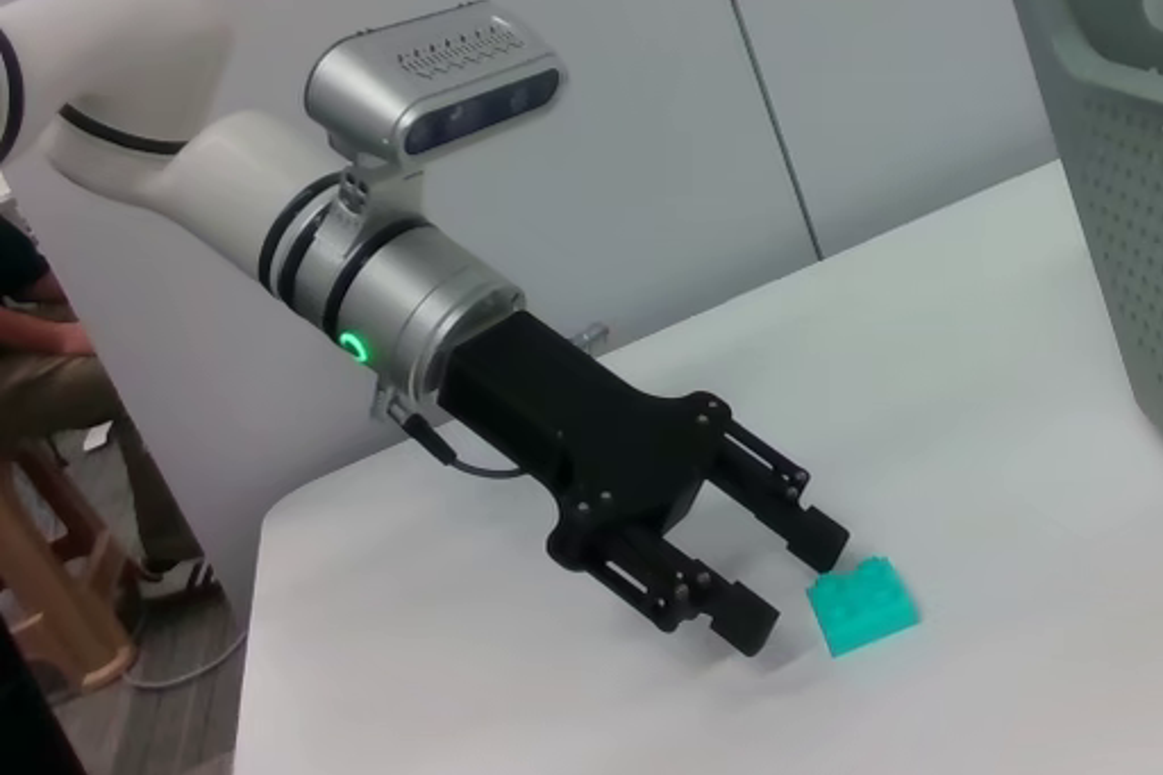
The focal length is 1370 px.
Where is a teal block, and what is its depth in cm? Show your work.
Position in the image: (864, 610)
Opposite edges: (816, 622), (905, 586)
Size in the image = sqrt((905 - 816)**2 + (622 - 586)**2) = 96 px
Physical size ~ 3.3 cm
Distance from the camera = focal length * physical size / size in the image = 1370 * 3.3 / 96 = 47.1 cm
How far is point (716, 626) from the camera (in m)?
0.456
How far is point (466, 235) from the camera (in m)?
0.817
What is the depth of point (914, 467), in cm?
56.5
